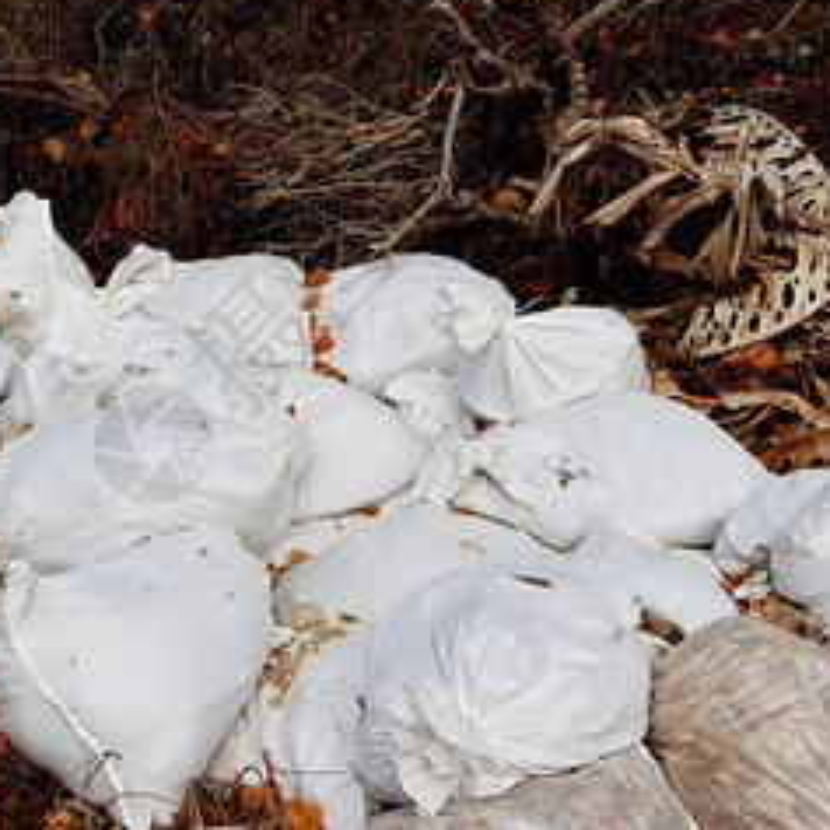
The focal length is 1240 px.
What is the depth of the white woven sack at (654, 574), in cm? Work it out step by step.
Endpoints: (571, 549), (734, 615)
Real span ≈ 30.2 cm
Span in the image = √((734 - 571)² + (615 - 549)²) = 176 px
Distance from the camera = focal length · real span / span in the image = 1240 · 30.2 / 176 = 212.8 cm
